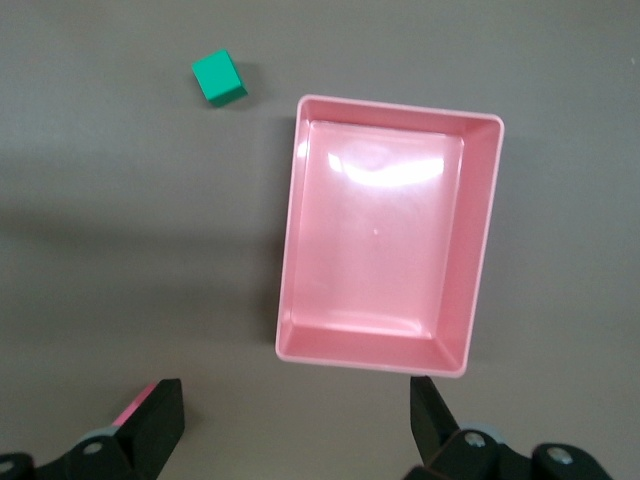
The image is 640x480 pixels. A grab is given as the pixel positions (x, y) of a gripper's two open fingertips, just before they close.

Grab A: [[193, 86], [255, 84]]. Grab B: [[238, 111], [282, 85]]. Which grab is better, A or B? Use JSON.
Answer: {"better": "A", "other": "misses"}

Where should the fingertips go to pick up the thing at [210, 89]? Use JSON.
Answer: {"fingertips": [[199, 92], [246, 70]]}

